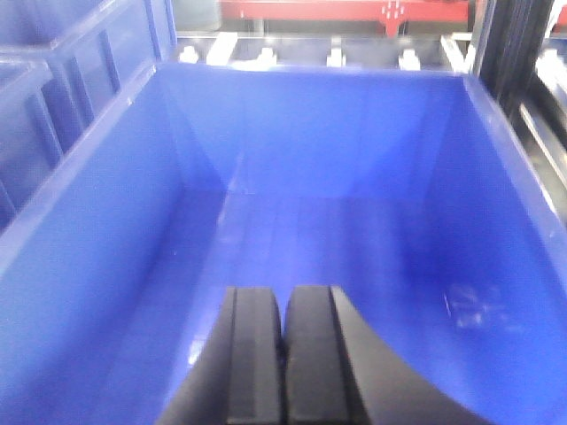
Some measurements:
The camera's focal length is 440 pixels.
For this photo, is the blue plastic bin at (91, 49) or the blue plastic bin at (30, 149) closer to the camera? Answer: the blue plastic bin at (30, 149)
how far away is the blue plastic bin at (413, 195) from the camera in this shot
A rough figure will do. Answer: 56 cm
